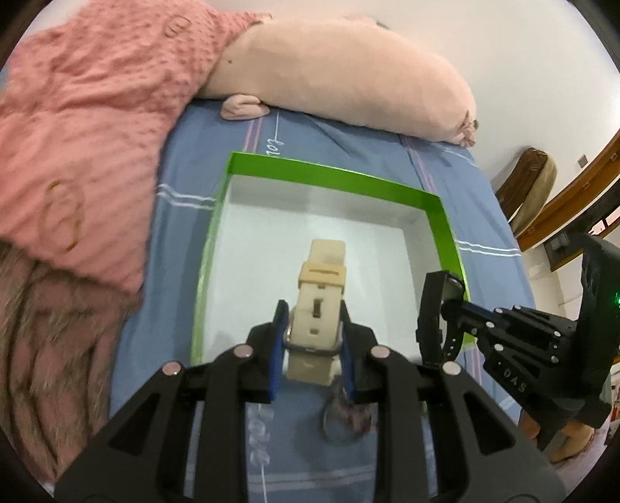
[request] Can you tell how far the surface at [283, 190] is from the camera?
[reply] Somewhere near 31.1 centimetres.
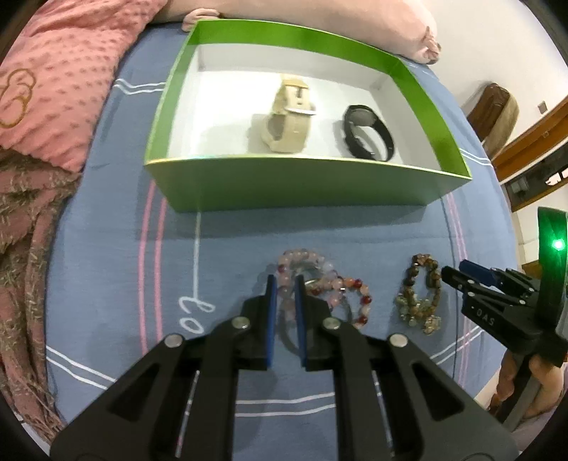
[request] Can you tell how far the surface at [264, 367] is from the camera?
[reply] Somewhere near 6.7 centimetres.
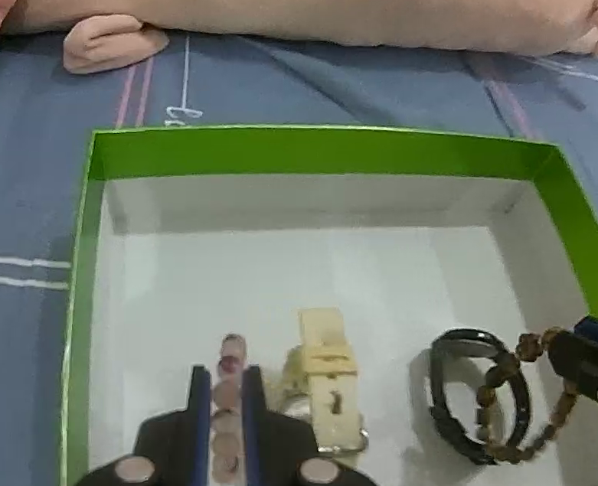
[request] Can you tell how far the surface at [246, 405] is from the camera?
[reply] Somewhere near 10.3 centimetres.
